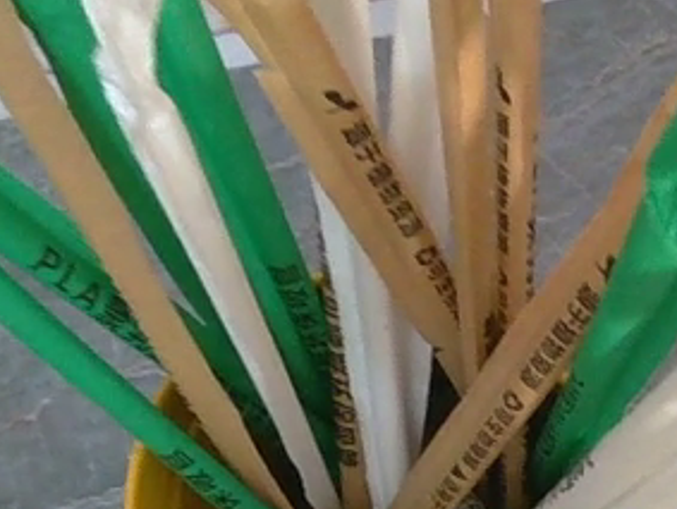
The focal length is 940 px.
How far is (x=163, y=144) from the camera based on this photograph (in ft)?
0.389

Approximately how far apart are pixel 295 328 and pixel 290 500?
0.156ft

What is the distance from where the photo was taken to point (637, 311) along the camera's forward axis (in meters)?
0.110

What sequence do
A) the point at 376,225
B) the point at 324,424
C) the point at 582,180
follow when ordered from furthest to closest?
1. the point at 582,180
2. the point at 324,424
3. the point at 376,225

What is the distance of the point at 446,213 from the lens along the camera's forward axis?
155mm

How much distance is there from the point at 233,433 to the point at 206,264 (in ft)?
0.172

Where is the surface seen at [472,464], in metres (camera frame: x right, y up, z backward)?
(0.025, -0.039, -0.171)

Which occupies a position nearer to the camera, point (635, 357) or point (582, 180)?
point (635, 357)

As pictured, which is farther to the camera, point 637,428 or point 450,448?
point 450,448

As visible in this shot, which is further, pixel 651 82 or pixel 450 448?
pixel 651 82

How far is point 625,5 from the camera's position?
322 millimetres

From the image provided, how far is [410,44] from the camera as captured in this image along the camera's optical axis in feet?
0.430

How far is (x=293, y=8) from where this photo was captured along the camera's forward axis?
124 mm

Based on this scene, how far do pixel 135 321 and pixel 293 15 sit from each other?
68mm

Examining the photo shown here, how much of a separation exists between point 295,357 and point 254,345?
33 millimetres

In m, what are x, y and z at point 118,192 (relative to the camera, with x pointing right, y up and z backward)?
(-0.034, 0.009, -0.151)

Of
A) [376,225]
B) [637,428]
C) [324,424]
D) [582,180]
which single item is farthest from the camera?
[582,180]

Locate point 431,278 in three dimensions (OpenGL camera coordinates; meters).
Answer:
(0.017, -0.004, -0.164)

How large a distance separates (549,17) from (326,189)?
20.8 cm

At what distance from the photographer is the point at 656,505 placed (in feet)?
0.410

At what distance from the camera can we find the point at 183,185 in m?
0.126

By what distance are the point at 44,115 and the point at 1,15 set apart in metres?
0.015

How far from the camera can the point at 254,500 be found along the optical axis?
192 millimetres
